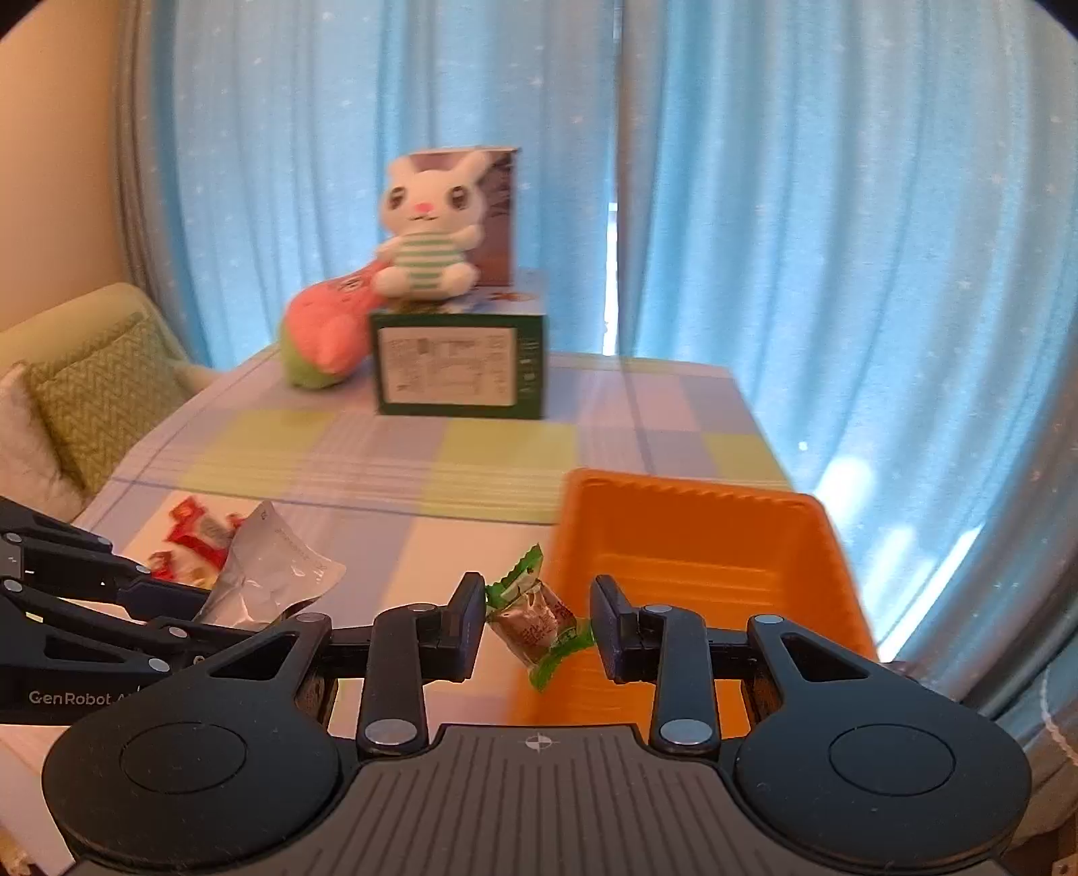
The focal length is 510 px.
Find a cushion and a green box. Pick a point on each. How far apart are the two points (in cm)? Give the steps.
Cushion: at (114, 387), depth ≈ 91.5 cm
Green box: at (473, 357), depth ≈ 55.7 cm
Gap across the image ≈ 96.8 cm
Depth gap = 91.5 - 55.7 = 35.8 cm
Straight-line distance = sqrt(gap across the image^2 + depth gap^2) = sqrt(96.8^2 + 35.8^2) = 103.2 cm
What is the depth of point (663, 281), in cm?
77.8
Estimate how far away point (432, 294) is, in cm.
54.6
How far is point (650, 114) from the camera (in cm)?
59.2
